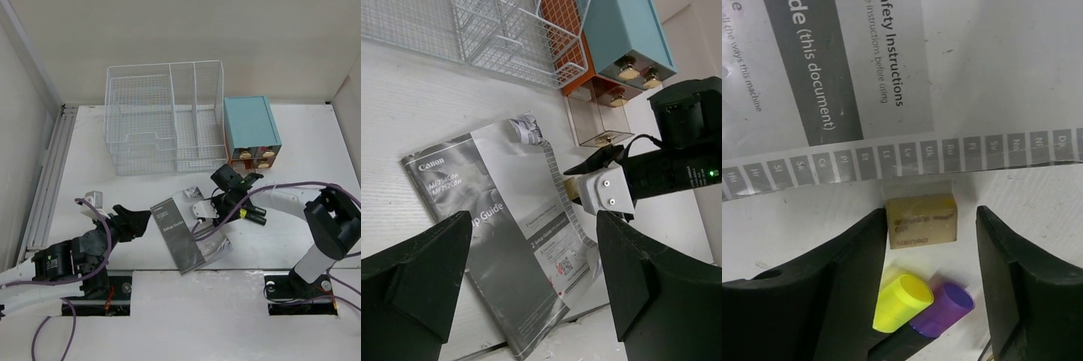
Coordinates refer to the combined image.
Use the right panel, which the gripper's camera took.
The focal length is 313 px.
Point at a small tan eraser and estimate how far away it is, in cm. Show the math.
Position in the image: (922, 221)
Endpoints: (887, 224), (957, 216)
Apparent span = sqrt((957 - 887)^2 + (224 - 216)^2) = 70 px
Real span: about 3.2 cm
Distance from the camera = focal length * real span / apparent span = 313 * 3.2 / 70 = 14.3 cm
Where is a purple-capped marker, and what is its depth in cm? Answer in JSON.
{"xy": [942, 309], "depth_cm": 17.7}
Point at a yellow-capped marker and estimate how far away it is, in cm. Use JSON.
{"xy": [901, 302], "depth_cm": 16.5}
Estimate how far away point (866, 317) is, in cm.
10.7
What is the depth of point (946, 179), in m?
0.146
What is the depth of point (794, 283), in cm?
6.2
